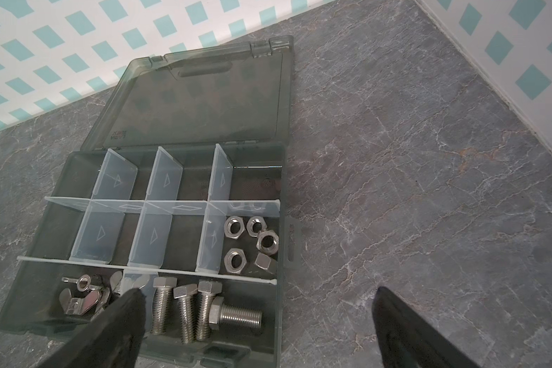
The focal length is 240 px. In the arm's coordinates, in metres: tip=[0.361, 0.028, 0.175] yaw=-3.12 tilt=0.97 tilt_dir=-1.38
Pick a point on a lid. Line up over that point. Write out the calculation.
Lid: at (204, 96)
Spot straight below the gripper: (294, 303)
Gap right in the picture ≈ -0.120 m
Gap up in the picture ≈ 0.272 m
Picture right, in the arm's axes = (cos(yaw), sin(yaw)) = (cos(-3.12), sin(-3.12)) = (-1.000, -0.022)
Picture up, in the arm's axes = (-sin(yaw), cos(yaw)) = (0.022, -1.000)
Move = gap right × picture right + gap up × picture up = -0.120 × (-1.000, -0.022) + 0.272 × (0.022, -1.000) = (0.126, -0.269) m
New position = tip + move = (0.361, 0.028) + (0.126, -0.269) = (0.487, -0.241) m
Distance to move = √(0.126² + (-0.269)²) = 0.297 m
Lined up before moving (within 0.02 m)? 0.297 ≥ 0.02, so no
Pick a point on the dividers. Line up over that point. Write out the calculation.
Dividers: at (164, 172)
Spot straight below the gripper: (294, 303)
Gap right in the picture ≈ -0.142 m
Gap up in the picture ≈ 0.131 m
Picture right, in the arm's axes = (cos(yaw), sin(yaw)) = (cos(-3.12), sin(-3.12)) = (-1.000, -0.022)
Picture up, in the arm's axes = (-sin(yaw), cos(yaw)) = (0.022, -1.000)
Move = gap right × picture right + gap up × picture up = -0.142 × (-1.000, -0.022) + 0.131 × (0.022, -1.000) = (0.145, -0.128) m
New position = tip + move = (0.361, 0.028) + (0.145, -0.128) = (0.506, -0.100) m
Distance to move = √(0.145² + (-0.128)²) = 0.193 m
Lined up before moving (within 0.02 m)? 0.193 ≥ 0.02, so no
